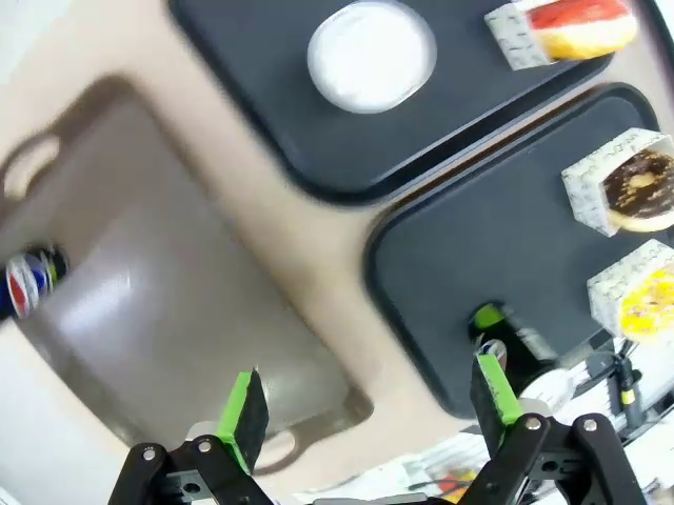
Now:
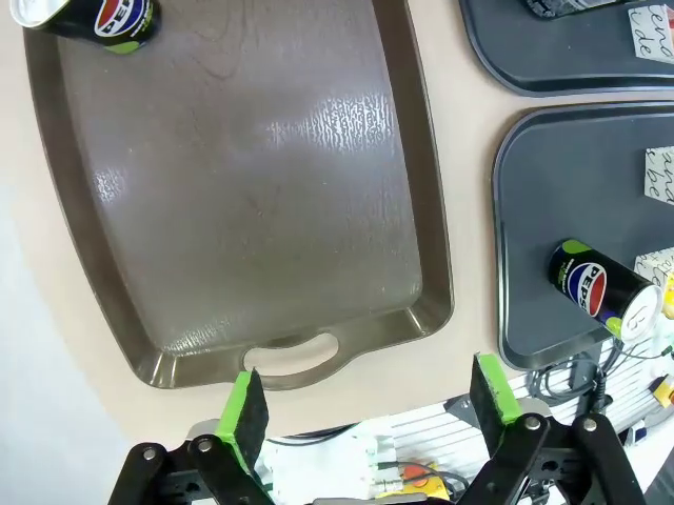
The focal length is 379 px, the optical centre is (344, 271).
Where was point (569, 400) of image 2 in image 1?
[593, 387]
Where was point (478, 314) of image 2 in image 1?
[414, 388]
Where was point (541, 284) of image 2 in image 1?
[471, 349]
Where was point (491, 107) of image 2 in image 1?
[349, 229]
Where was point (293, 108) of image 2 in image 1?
[184, 294]
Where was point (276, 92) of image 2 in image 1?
[167, 285]
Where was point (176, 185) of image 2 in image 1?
[138, 362]
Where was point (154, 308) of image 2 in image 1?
[163, 435]
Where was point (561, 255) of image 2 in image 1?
[475, 328]
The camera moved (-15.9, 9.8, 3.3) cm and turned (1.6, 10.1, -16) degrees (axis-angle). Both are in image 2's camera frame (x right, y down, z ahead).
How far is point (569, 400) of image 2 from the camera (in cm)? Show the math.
In image 1: (593, 387)
Lens distortion: too large to triangulate
Estimated depth ≈ 64.2 cm
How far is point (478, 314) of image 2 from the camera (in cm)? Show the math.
In image 1: (414, 388)
Lens distortion: small
Corrected for the turn = (414, 388) rotated by (-1.6, -10.1, 16) degrees = (311, 404)
Parallax in x = 311 - 478 = -167 px
Pixels from centre = 311 - 344 = -33 px
Depth = (focal length * move right - pixels from centre * move ahead) / parallax = (379 * (-15.9) - (-33) * 3.3) / (-167) = (-6026.1 - (-108.9)) / (-167) = -5917.2 / (-167) = 35.4 cm
